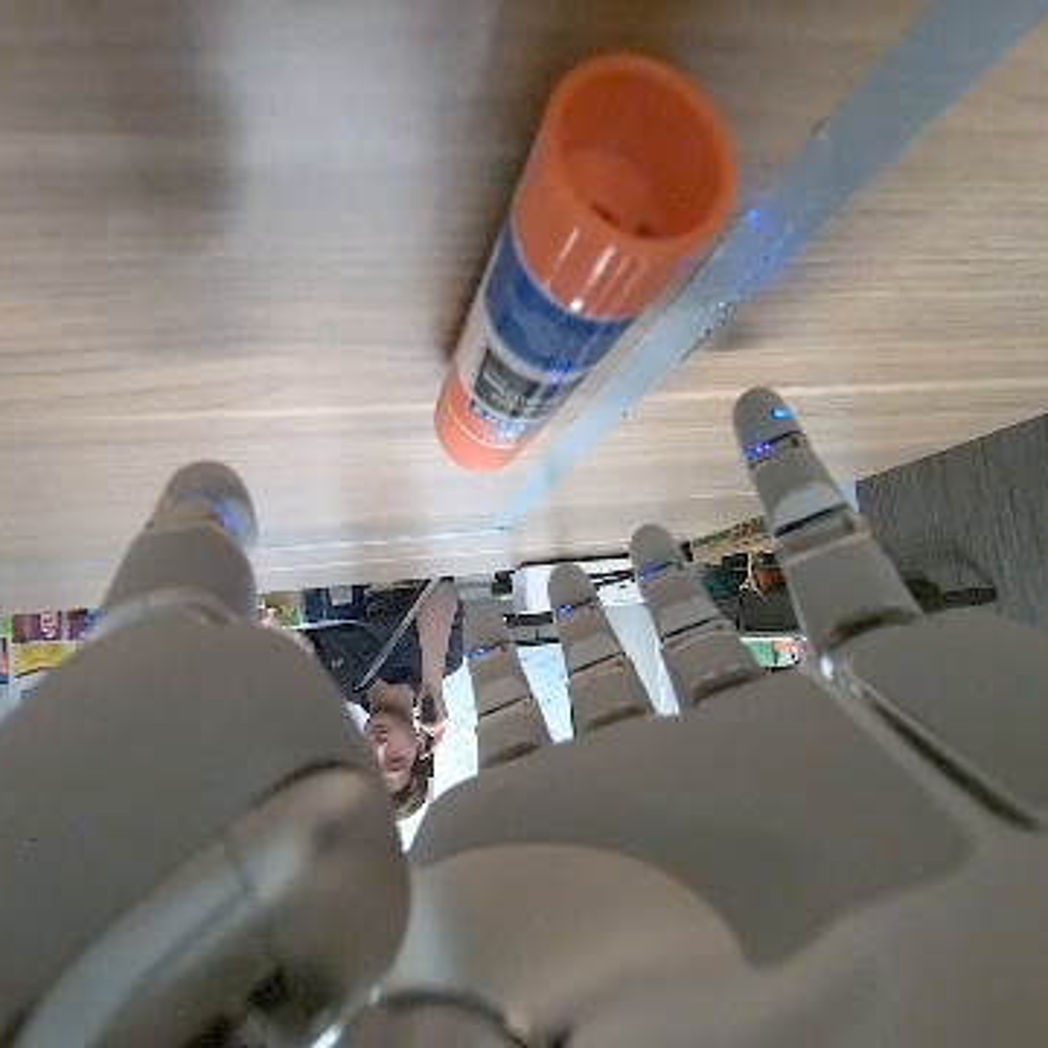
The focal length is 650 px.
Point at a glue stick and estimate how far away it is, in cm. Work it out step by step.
Pixel: (627, 184)
Endpoints: (499, 241), (654, 299)
Apparent size = √((654 − 499)² + (299 − 241)²) = 165 px
Actual size ≈ 2.5 cm
Distance = focal length × actual size ÷ apparent size = 650 × 2.5 ÷ 165 = 9.8 cm
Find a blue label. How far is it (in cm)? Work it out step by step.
Pixel: (554, 339)
Endpoints: (486, 276), (599, 357)
Apparent size = √((599 − 486)² + (357 − 276)²) = 139 px
Actual size ≈ 2.4 cm
Distance = focal length × actual size ÷ apparent size = 650 × 2.4 ÷ 139 = 11.2 cm
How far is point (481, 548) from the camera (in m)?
0.53
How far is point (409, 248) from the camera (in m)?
0.12
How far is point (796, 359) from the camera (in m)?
0.20
